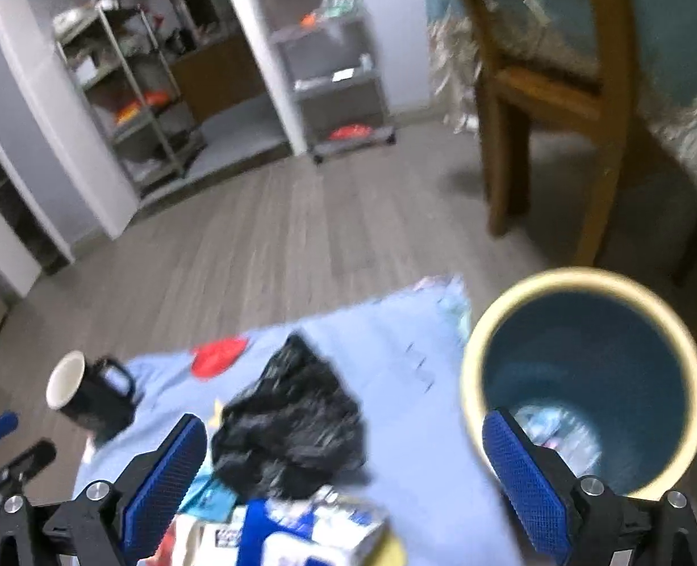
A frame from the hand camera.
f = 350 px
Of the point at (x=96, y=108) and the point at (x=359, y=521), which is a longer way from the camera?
The point at (x=96, y=108)
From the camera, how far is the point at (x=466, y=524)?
Around 0.216 meters
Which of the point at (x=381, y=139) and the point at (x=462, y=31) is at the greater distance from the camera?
The point at (x=381, y=139)
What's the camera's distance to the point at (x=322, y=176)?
Around 1.263 meters
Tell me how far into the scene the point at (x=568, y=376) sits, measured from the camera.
Around 0.407 meters
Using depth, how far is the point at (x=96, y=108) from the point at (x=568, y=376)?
Around 2.478 meters
